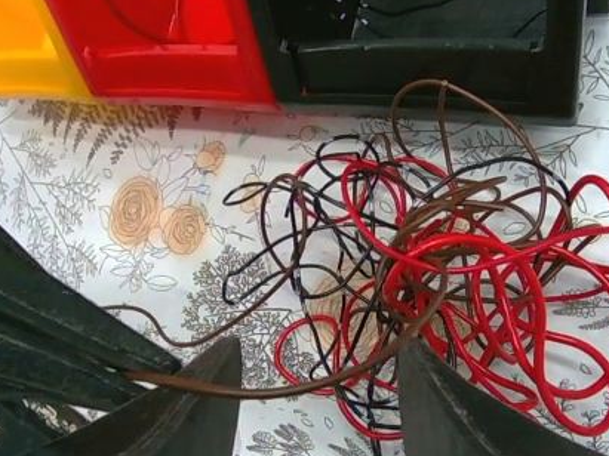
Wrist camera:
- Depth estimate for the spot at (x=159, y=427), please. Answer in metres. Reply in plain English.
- Relative to the camera, the spot at (x=159, y=427) sits at a depth of 0.085 metres.
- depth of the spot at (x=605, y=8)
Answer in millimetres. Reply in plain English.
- The distance between the lens and the spot at (x=605, y=8) is 213 millimetres.
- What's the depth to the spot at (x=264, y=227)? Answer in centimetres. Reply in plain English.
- The depth of the spot at (x=264, y=227) is 27.8 centimetres.
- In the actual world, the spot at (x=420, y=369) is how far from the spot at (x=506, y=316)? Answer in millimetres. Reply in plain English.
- In the real scene, the spot at (x=420, y=369) and the spot at (x=506, y=316) are separated by 83 millimetres, point to point.
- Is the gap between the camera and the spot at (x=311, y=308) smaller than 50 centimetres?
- yes
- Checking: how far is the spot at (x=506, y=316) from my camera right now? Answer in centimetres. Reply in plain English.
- The spot at (x=506, y=316) sits 18.6 centimetres from the camera.
